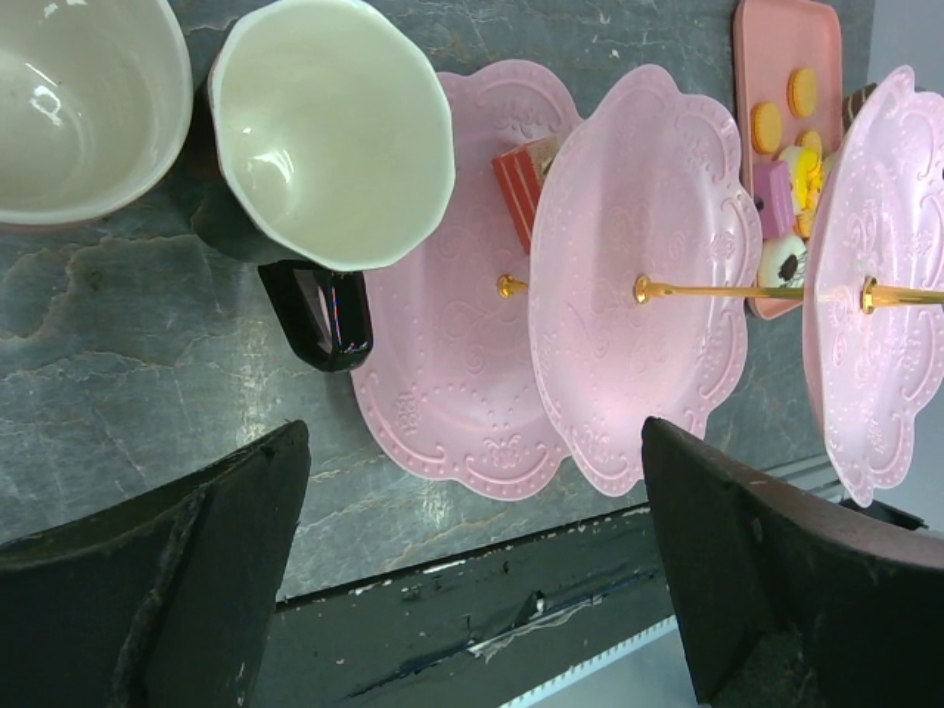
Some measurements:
Prompt: does the gripper's pointing line pass within 5 cm of the red cake slice seen at (519, 189)
(a) No
(b) Yes
Response: a

Prompt: What's the lateral misalignment of the pale mug seen at (81, 103) relative to the jaws?
(a) 15.0 cm to the left
(b) 15.0 cm to the right
Response: a

Prompt: Is the gripper lined up with the dark mug seen at (332, 134) to within 3.2 cm?
(a) No
(b) Yes
Response: a

Prompt: By how much should the gripper move forward to bring its tips level with the red cake slice seen at (519, 189)?
(a) 10.6 cm
(b) 5.3 cm
(c) 21.3 cm
Response: c

Prompt: Forward distance along the gripper's axis, fingertips to the dark mug seen at (332, 134)?
(a) 13.4 cm
(b) 8.3 cm
(c) 5.1 cm
Response: a

